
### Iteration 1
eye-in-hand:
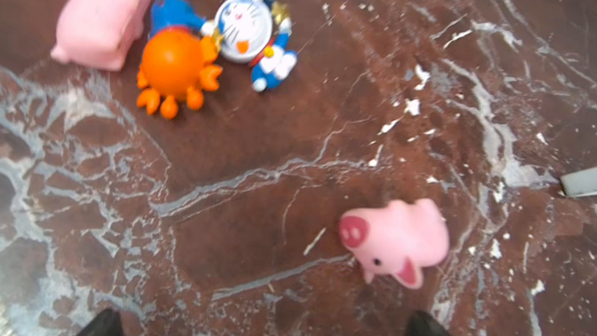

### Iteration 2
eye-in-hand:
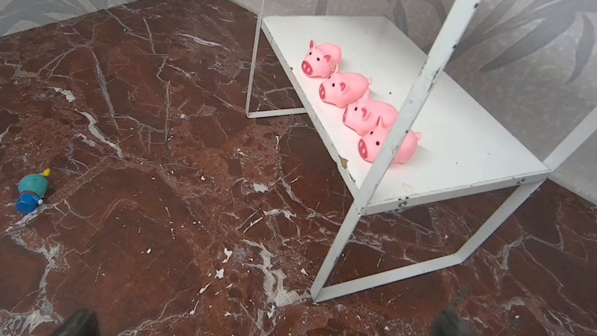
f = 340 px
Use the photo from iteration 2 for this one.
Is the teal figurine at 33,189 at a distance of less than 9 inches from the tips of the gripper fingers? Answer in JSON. {"estimate": false}
